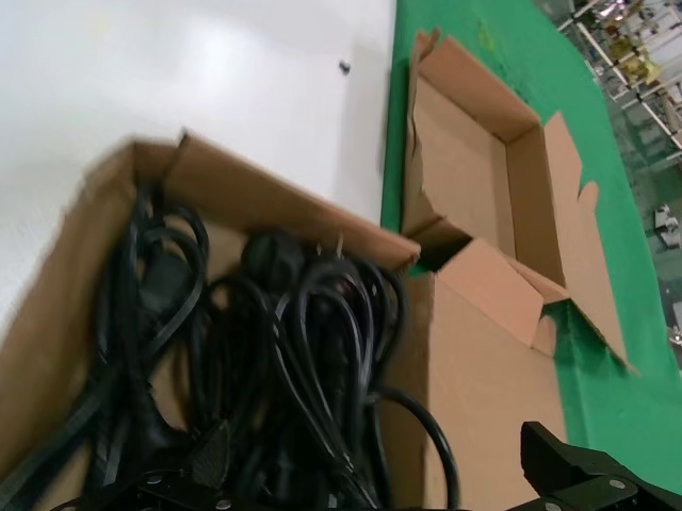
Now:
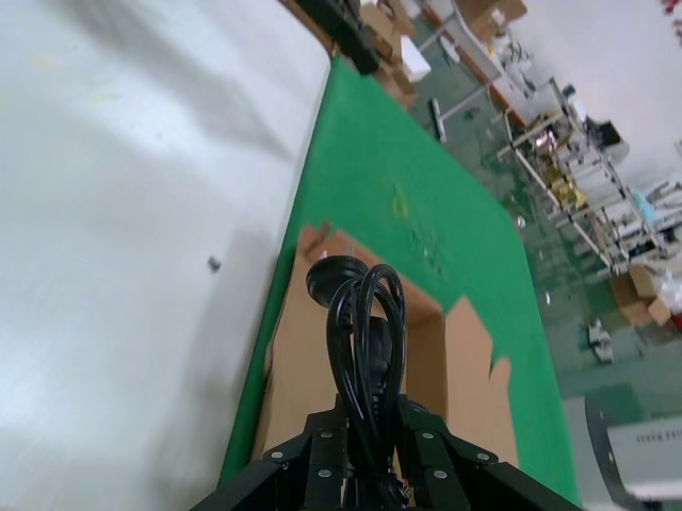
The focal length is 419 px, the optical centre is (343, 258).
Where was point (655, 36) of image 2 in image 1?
out of view
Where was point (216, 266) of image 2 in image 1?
[347, 69]
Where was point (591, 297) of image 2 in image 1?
[659, 184]
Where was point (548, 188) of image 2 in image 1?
[614, 65]
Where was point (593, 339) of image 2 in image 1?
[659, 223]
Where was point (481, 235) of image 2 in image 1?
[561, 77]
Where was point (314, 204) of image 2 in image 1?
[414, 26]
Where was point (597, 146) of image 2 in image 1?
[677, 5]
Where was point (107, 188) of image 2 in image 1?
out of view
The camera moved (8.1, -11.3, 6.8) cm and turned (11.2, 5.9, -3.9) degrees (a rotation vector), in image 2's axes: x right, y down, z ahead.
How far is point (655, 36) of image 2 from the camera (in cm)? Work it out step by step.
In image 1: out of view, so can't triangulate
Depth ≈ 393.0 cm
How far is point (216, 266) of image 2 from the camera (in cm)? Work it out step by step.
In image 1: (347, 69)
Lens distortion: small
Corrected for the turn = (347, 69) rotated by (-11.2, -5.9, 3.9) degrees = (314, 160)
Shift in y = 160 - 266 = -106 px
Pixels from centre = 160 - 258 = -98 px
Depth = (focal length * move down - pixels from centre * move ahead) / shift = (419 * (-11.3) - (-98) * 6.8) / (-106) = (-4734.7 - (-666.4)) / (-106) = -4068.3 / (-106) = 38.4 cm
